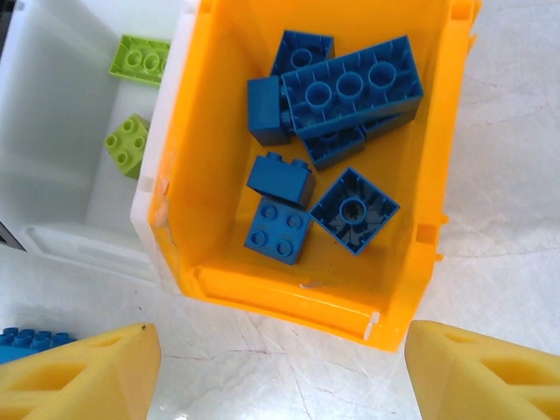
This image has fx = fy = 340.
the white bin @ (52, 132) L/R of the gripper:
Left
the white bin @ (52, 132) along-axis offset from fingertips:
14.6 cm
